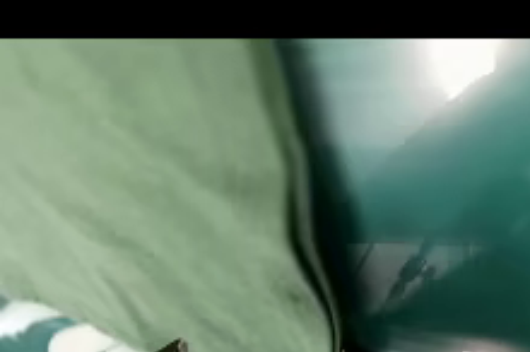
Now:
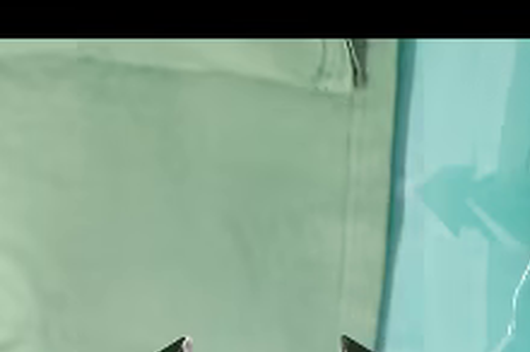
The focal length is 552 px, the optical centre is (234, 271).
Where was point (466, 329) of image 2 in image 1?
out of view
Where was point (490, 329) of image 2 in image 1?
out of view
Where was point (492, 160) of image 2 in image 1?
out of view
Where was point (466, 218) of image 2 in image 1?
out of view
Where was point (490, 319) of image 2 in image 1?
out of view
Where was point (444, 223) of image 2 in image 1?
out of view
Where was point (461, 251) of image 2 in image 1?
out of view
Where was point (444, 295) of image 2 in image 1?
out of view
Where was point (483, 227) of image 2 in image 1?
out of view
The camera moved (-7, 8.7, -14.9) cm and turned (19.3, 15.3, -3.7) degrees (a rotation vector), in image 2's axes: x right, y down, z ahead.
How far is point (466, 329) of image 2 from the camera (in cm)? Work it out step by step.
In image 1: out of view, so can't triangulate
Estimated depth ≈ 30.4 cm
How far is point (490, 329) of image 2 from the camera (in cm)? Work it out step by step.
In image 1: out of view, so can't triangulate
Estimated depth ≈ 29.9 cm
